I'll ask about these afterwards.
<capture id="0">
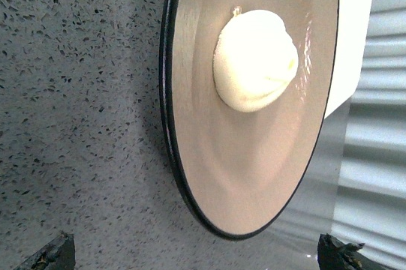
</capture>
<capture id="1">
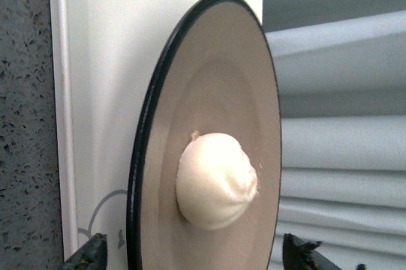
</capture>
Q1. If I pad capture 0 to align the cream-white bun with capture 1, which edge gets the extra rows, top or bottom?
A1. top

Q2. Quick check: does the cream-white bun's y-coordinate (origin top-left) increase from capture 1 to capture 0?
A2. no

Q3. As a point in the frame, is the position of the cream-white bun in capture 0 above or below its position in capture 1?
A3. above

